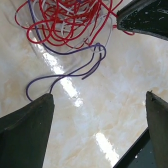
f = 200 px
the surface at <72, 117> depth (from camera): 24 cm
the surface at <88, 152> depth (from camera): 26 cm
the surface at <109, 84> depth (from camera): 27 cm
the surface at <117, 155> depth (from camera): 29 cm
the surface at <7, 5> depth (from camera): 19 cm
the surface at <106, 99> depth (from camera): 27 cm
